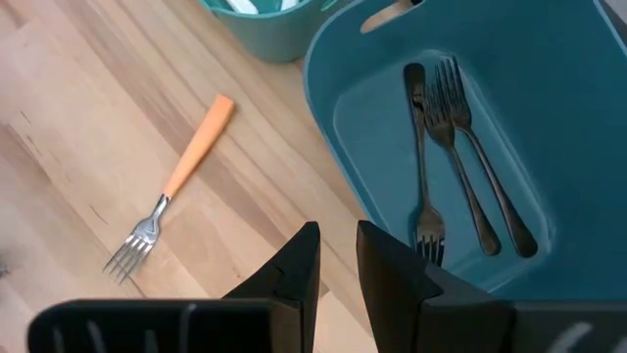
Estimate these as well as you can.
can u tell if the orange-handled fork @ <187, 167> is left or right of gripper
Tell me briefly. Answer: From what I can see, left.
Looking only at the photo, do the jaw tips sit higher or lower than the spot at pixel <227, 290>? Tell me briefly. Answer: In the photo, the jaw tips appear higher than the spot at pixel <227, 290>.
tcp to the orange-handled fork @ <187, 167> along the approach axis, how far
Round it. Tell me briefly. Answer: Looks like 19 centimeters.
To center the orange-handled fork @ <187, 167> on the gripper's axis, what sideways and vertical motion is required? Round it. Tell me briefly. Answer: Go 13 centimeters to the left and 4 centimeters down.
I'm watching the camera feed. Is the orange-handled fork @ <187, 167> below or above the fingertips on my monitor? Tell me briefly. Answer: In the shot, the orange-handled fork @ <187, 167> is above the fingertips.
